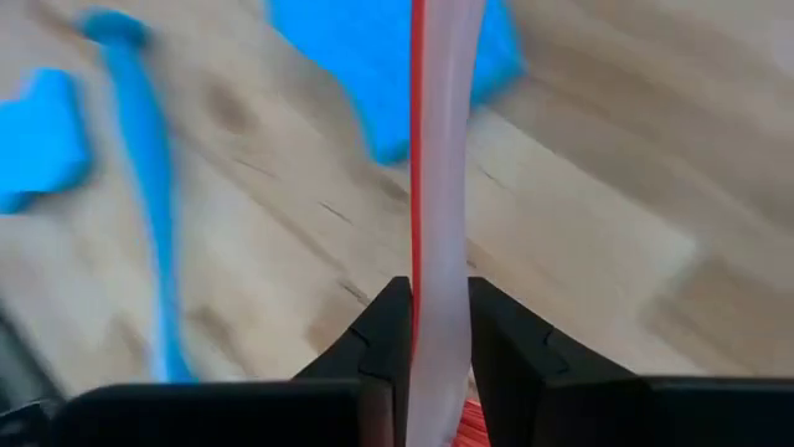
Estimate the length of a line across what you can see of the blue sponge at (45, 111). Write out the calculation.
Actual size: about 8.2 cm
Opposite edges: (45, 68), (45, 191)
Size in the image = 191 - 68 = 123 px
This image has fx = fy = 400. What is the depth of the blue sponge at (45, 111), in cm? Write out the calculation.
Distance from the camera = focal length * actual size / size in the image = 400 * 8.2 / 123 = 26.7 cm
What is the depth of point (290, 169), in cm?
20.0
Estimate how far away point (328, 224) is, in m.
0.192
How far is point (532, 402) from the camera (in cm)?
6.1
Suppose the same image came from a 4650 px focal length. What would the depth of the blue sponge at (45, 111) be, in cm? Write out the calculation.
Distance from the camera = focal length * actual size / size in the image = 4650 * 8.2 / 123 = 310.0 cm
